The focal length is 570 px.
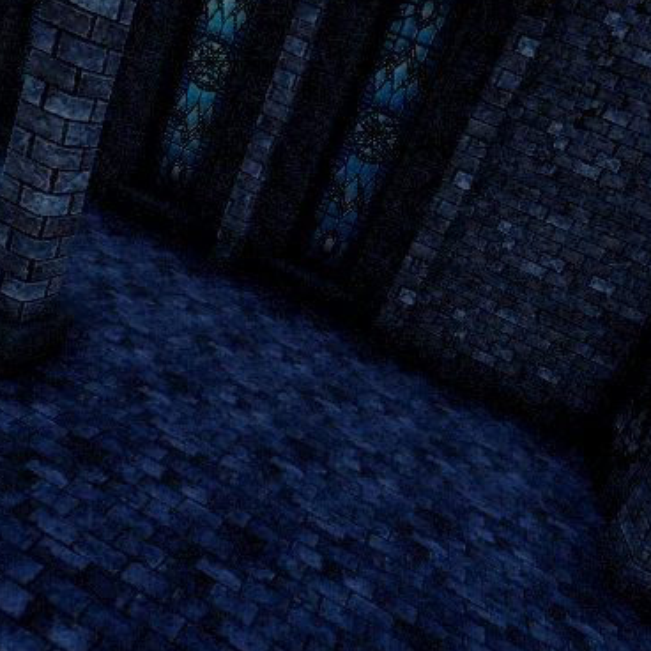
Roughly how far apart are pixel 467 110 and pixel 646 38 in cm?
239

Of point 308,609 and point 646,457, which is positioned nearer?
point 308,609

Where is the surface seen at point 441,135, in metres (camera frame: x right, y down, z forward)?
(1.74, -2.86, 8.27)

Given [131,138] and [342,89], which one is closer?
[342,89]

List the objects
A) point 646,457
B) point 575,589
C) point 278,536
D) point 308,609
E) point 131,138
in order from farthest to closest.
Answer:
point 131,138 → point 646,457 → point 575,589 → point 278,536 → point 308,609

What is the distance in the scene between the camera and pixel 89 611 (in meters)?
3.58

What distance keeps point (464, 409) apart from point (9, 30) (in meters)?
9.96

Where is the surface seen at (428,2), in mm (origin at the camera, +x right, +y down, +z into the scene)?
(1530, -4772, 8012)

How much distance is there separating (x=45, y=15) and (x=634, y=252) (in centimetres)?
756

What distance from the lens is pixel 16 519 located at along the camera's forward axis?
155 inches

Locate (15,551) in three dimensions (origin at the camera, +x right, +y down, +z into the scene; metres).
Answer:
(-1.97, 1.42, 3.73)

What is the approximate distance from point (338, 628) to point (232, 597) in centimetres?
80

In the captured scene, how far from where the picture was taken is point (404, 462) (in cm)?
647

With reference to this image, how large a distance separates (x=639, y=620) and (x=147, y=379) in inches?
212

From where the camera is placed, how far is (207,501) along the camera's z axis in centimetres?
477

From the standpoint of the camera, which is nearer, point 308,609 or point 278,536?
point 308,609

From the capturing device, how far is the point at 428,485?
20.6 ft

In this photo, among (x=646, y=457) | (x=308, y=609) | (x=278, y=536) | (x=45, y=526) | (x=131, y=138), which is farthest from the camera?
(x=131, y=138)

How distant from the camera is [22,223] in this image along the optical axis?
183 inches

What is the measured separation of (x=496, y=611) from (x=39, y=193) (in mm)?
5140

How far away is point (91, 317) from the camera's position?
658cm

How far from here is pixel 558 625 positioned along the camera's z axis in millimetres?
5123

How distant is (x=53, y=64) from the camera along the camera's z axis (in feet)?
13.8
